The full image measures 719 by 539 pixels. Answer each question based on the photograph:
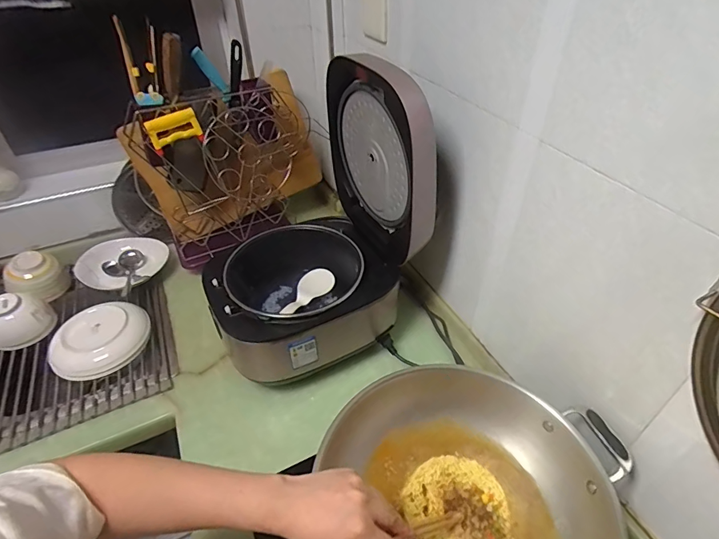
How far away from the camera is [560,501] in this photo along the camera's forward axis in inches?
20.02

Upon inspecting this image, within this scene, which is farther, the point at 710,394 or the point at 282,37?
the point at 282,37

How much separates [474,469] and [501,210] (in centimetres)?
36.1

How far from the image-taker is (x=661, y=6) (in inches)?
13.88

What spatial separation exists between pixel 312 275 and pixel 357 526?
537mm

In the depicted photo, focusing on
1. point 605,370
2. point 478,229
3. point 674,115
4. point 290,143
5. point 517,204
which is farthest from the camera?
point 290,143

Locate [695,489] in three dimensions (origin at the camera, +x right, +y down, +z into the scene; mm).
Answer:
(371, 242, 467)

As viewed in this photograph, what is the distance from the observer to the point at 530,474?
544mm

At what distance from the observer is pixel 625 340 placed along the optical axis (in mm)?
489

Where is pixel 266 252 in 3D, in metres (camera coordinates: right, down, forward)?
(-0.184, -0.034, 0.848)

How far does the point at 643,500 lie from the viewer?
1.758 feet

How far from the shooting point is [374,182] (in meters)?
0.728

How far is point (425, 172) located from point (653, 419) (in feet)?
1.334

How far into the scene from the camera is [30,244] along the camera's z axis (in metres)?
1.009

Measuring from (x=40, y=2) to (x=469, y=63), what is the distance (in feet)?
2.761

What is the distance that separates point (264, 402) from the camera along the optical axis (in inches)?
29.49

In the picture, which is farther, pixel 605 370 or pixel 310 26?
pixel 310 26

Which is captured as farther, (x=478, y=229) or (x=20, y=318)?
(x=20, y=318)

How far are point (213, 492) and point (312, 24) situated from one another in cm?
100.0

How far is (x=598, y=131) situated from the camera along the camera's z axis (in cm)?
43.5

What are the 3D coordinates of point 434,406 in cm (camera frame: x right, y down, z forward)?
(10.7, 19.4, 60.2)

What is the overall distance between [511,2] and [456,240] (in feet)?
1.256

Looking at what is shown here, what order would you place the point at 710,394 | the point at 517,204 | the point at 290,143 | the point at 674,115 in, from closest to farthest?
the point at 674,115, the point at 710,394, the point at 517,204, the point at 290,143
